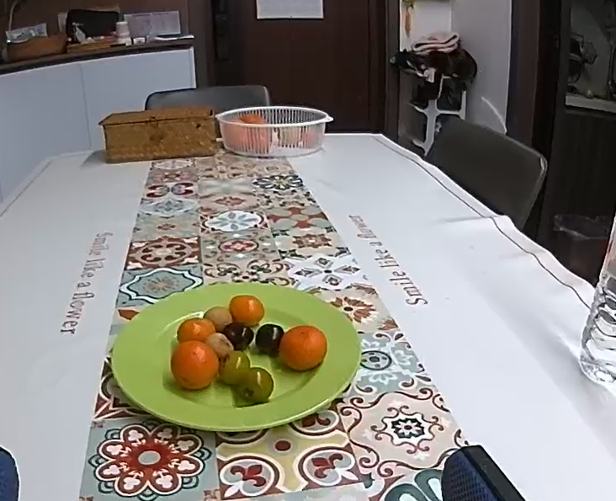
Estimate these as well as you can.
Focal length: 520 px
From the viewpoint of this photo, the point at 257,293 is 53.9 cm away.
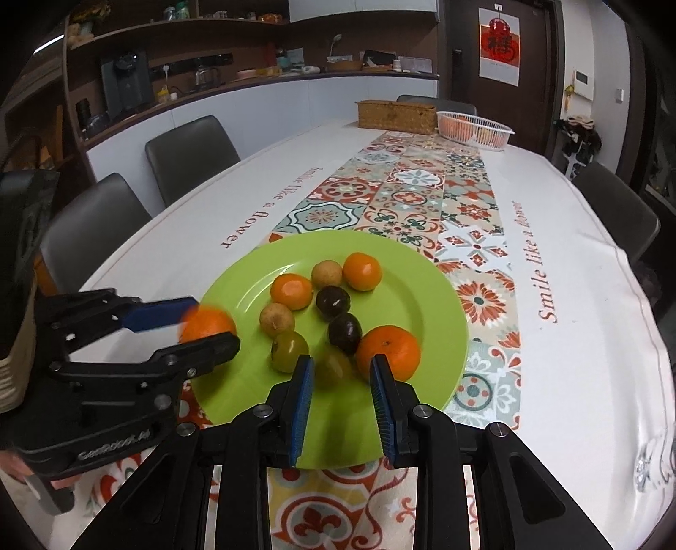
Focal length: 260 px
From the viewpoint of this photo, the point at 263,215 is 35.0 cm away.
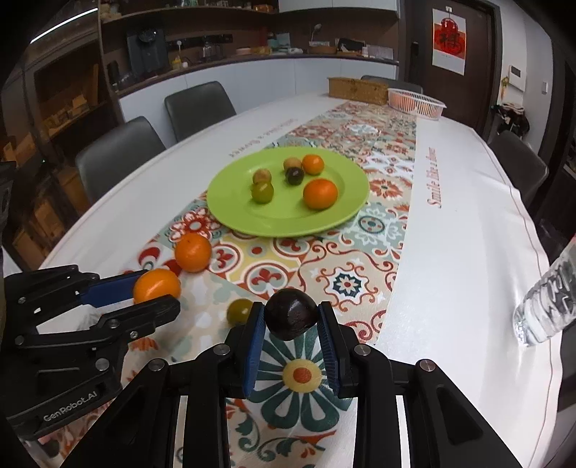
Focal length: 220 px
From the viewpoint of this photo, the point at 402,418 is 11.2 cm away.
